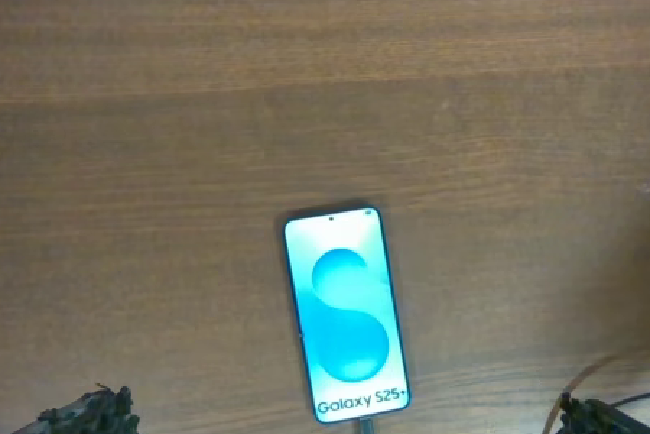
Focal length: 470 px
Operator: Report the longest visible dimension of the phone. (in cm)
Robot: Approximately 15.7 cm.
